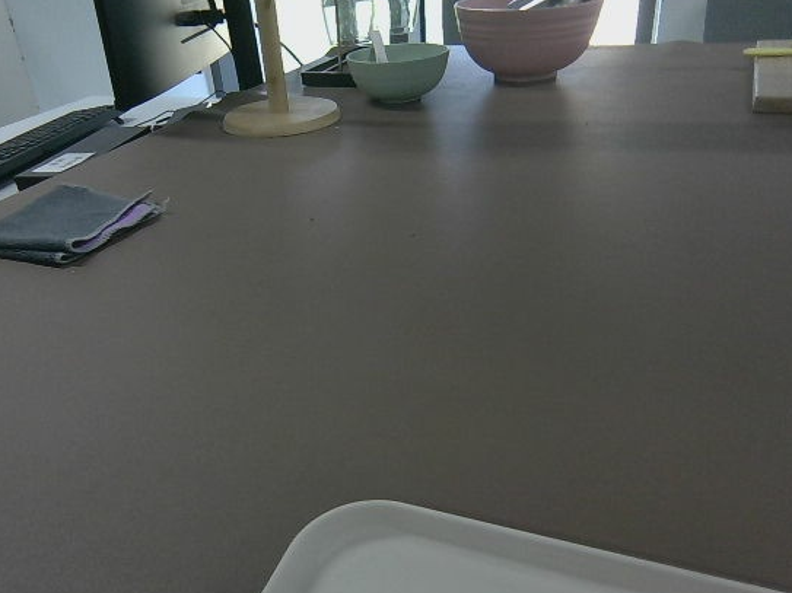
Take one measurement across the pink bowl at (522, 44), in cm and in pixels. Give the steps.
Actual size ≈ 16.4 cm
Opposite edges: (461, 37), (589, 37)
Size in the image = 589 − 461 = 128 px
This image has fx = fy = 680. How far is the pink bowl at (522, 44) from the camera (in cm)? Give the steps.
Distance = focal length × actual size / size in the image = 680 × 16.4 / 128 = 87.1 cm
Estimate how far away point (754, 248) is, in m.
0.450
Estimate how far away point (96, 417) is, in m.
0.358
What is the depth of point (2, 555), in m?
0.282
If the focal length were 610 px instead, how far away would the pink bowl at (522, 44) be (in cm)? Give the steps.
Distance = focal length × actual size / size in the image = 610 × 16.4 / 128 = 78.2 cm
